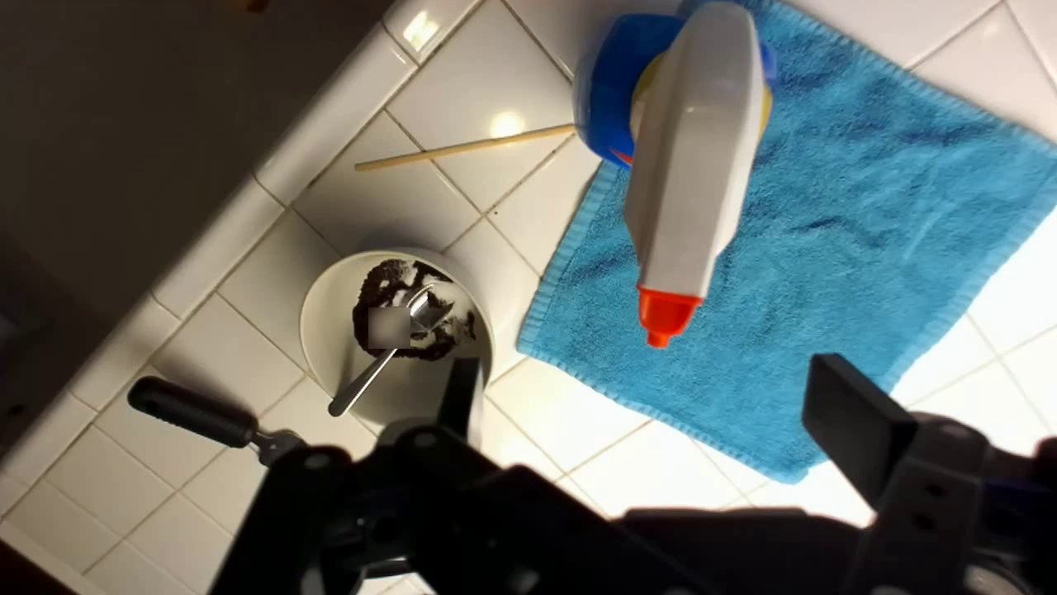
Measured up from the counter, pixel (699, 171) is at 27.6 cm.
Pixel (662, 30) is 13.9 cm above the counter.
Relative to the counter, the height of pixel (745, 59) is 26.4 cm.
